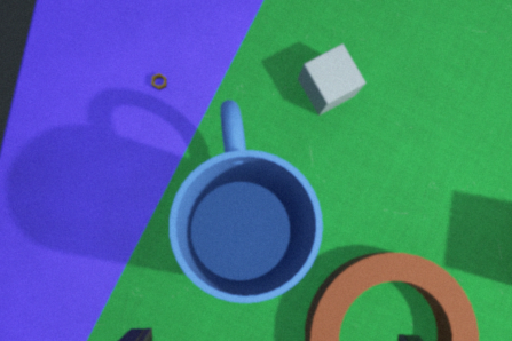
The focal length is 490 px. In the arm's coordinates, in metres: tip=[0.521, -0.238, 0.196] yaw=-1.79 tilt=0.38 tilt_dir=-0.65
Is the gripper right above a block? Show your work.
Block: at (330, 79)
Where the gripper would land: (249, 287)
Gap right in the image ≈ 0.048 m
Gap up in the image ≈ 0.137 m
Image right, in the arm's axes = (cos(yaw), sin(yaw)) = (cos(-1.79), sin(-1.79)) = (-0.217, -0.976)
Image up, in the arm's axes = (-sin(yaw), cos(yaw)) = (0.976, -0.217)
Move = gap right × image right + gap up × image up = 0.048 × (-0.217, -0.976) + 0.137 × (0.976, -0.217) = (0.123, -0.077) m
New position = tip + move = (0.521, -0.238) + (0.123, -0.077) = (0.644, -0.315) m
Length of the move = √(0.123² + (-0.077)²) = 0.145 m
Lined up (within 0.02 m)? 0.145 ≥ 0.02, so no
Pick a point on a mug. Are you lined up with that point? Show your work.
Mug: at (244, 221)
Where the gripper would land: (249, 287)
Gap right in the image ≈ -0.005 m
Gap up in the image ≈ 0.044 m
Image right, in the arm's axes = (cos(yaw), sin(yaw)) = (cos(-1.79), sin(-1.79)) = (-0.217, -0.976)
Image up, in the arm's axes = (-sin(yaw), cos(yaw)) = (0.976, -0.217)
Move = gap right × image right + gap up × image up = -0.005 × (-0.217, -0.976) + 0.044 × (0.976, -0.217) = (0.044, -0.005) m
New position = tip + move = (0.521, -0.238) + (0.044, -0.005) = (0.565, -0.243) m
Length of the move = √(0.044² + (-0.005)²) = 0.044 m
Lined up (within 0.02 m)? 0.044 ≥ 0.02, so no
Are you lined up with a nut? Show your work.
Nut: at (159, 77)
Where the gripper would land: (249, 287)
Gap right in the image ≈ -0.064 m
Gap up in the image ≈ 0.141 m
Image right, in the arm's axes = (cos(yaw), sin(yaw)) = (cos(-1.79), sin(-1.79)) = (-0.217, -0.976)
Image up, in the arm's axes = (-sin(yaw), cos(yaw)) = (0.976, -0.217)
Move = gap right × image right + gap up × image up = -0.064 × (-0.217, -0.976) + 0.141 × (0.976, -0.217) = (0.152, 0.032) m
New position = tip + move = (0.521, -0.238) + (0.152, 0.032) = (0.673, -0.206) m
Length of the move = √(0.152² + 0.032²) = 0.155 m
Lined up (within 0.02 m)? 0.155 ≥ 0.02, so no
